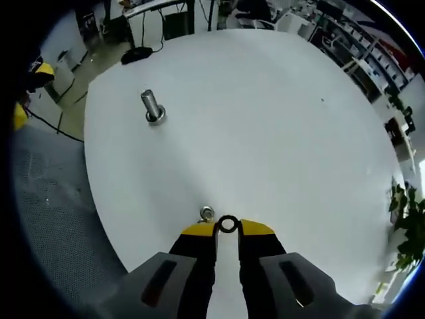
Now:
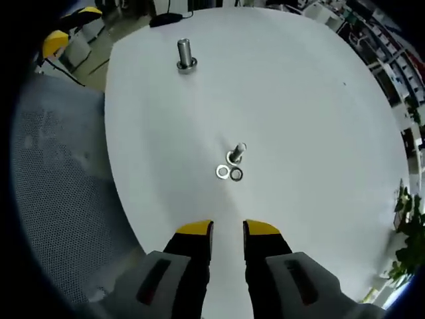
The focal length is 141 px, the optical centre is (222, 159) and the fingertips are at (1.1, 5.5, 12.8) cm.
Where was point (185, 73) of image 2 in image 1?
[156, 124]
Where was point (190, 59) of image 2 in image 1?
[158, 110]
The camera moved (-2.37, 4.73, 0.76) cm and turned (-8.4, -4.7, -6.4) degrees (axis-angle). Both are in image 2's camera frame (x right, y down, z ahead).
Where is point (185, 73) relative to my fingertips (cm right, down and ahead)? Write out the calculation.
In image 1: (156, 124)
Lens distortion: too large to triangulate
Estimated depth ≈ 20.9 cm
Right of the camera ≈ -6.5 cm
Down from the camera ≈ -15.1 cm
Offset = (right, down, depth) - fingertips = (-6.5, -15.1, 20.9) - (1.1, 5.5, 12.8) = (-7.6, -20.6, 8.1) cm
Between the fingers? no
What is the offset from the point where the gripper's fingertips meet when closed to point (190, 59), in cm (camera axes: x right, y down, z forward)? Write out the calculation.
In image 1: (158, 110)
Lens distortion: too large to triangulate
Estimated depth ≈ 18.7 cm
Right of the camera ≈ -5.4 cm
Down from the camera ≈ -16.6 cm
Offset = (right, down, depth) - fingertips = (-5.4, -16.6, 18.7) - (1.1, 5.5, 12.8) = (-6.5, -22.1, 5.9) cm
Between the fingers? no
